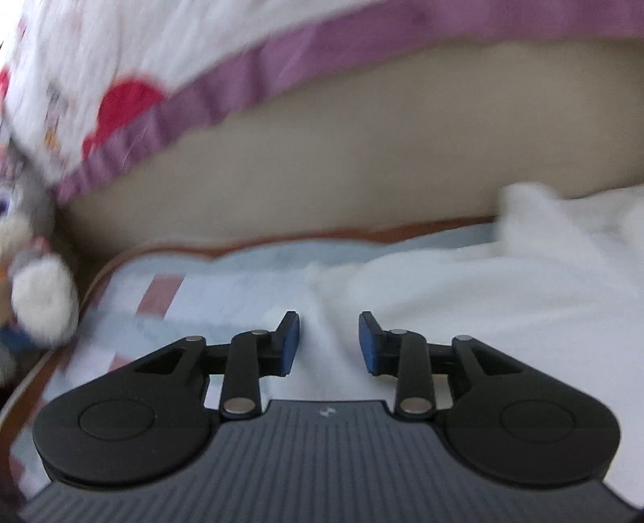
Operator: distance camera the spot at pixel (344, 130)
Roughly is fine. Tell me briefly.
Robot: It's about 9 inches away.
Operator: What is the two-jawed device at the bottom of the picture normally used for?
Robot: It is a gripper, normally used for grasping and picking up objects.
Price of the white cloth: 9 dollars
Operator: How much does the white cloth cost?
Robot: The white cloth costs 9 dollars.
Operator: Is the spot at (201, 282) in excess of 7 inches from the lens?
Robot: yes
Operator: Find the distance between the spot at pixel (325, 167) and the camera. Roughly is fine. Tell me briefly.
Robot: Around 11 inches.
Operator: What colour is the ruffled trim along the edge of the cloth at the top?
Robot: The ruffled trim is purple.
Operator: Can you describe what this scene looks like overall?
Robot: A dark gripper with two jaws reaches in from the bottom towards a crumpled white cloth lying on a blue and white patterned fabric with a brown edge. Behind it is a smooth beige surface, with a white printed cloth hanging over it from above. Part of a fluffy, plush-looking object shows at the left.
